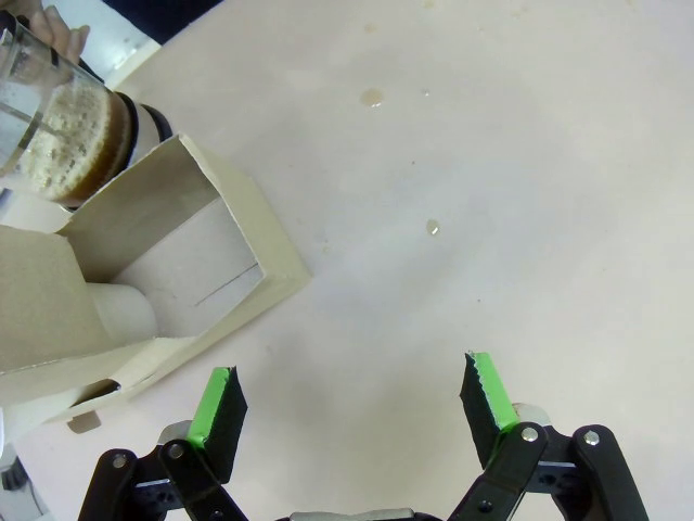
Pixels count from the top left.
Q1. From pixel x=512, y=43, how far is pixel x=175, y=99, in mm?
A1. 259 millimeters

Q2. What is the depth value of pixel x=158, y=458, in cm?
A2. 9.2 centimeters

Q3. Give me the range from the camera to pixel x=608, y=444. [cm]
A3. 8.1 centimeters

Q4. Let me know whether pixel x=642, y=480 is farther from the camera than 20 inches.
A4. No

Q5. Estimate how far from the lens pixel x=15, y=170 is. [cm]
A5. 14.1 centimeters

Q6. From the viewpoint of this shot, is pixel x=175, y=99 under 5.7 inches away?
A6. No

